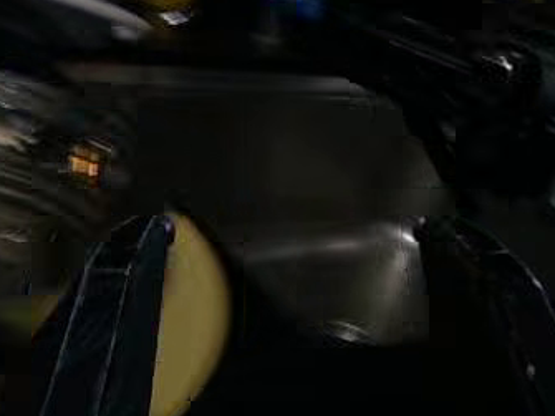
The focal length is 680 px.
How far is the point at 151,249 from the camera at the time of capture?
9.8cm

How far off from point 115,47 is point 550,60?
45.5 cm

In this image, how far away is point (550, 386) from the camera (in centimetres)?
7.4

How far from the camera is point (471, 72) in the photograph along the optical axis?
0.223m

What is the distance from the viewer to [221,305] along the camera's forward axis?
0.910ft

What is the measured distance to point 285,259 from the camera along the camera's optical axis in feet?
2.472

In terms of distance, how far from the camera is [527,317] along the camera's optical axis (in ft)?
0.268

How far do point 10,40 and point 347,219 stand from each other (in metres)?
0.432

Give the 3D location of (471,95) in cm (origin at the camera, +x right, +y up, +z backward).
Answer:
(6.5, 3.8, -22.5)

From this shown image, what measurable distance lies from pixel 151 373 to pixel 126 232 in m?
0.021

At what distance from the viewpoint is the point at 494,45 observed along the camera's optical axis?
0.226m

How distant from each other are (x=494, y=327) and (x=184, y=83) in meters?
0.575

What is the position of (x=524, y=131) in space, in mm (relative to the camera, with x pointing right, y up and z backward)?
(81, 25, -224)

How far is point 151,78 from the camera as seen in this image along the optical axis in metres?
0.612

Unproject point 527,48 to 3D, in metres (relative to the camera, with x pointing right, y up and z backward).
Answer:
(0.082, 0.052, -0.221)

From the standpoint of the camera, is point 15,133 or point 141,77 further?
point 141,77

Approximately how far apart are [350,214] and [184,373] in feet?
1.925

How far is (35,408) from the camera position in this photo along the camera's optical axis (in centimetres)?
7.1

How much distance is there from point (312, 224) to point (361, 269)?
0.253ft
